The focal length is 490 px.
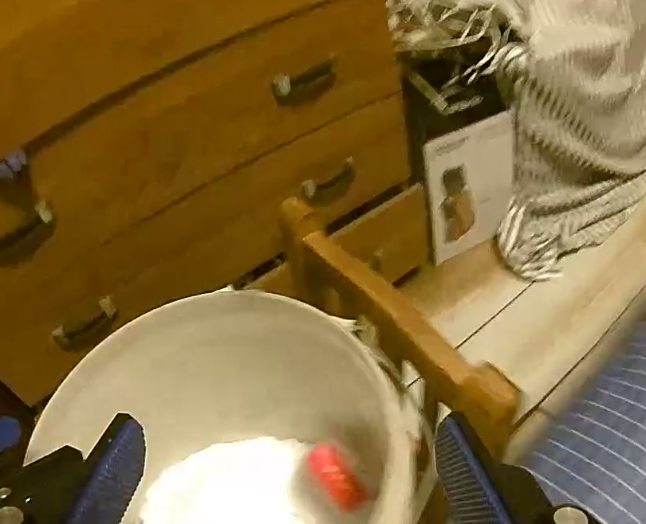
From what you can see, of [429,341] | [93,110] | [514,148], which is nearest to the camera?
[429,341]

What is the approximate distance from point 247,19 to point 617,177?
1089 mm

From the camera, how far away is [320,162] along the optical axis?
860mm

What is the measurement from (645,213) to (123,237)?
132.0cm

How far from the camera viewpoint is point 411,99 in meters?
0.944

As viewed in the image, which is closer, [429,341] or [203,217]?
[429,341]

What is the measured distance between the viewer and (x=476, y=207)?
1091 mm

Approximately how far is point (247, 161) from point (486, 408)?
23.74 inches

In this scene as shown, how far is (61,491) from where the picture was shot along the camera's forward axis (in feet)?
0.244

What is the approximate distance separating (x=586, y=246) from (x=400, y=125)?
60.5 centimetres

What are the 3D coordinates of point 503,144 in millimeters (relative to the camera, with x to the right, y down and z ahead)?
(402, -262, 1016)

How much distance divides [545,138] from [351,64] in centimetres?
54.7

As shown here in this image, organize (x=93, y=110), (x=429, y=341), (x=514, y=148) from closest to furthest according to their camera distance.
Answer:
(x=429, y=341)
(x=93, y=110)
(x=514, y=148)

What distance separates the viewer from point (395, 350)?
1.178ft

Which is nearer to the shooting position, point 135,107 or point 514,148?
point 135,107

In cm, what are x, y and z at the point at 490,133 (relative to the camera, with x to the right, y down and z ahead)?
(35.9, -27.5, 97.8)

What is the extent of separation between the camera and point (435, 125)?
934 mm

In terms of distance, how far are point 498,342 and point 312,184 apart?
1.694 feet

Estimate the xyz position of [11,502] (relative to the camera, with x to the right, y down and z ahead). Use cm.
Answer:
(-5.5, 4.3, 6.7)

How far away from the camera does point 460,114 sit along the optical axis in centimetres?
94.8

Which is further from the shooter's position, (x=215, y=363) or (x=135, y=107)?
(x=135, y=107)

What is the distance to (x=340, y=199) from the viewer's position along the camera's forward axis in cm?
93.2

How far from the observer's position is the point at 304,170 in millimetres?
848
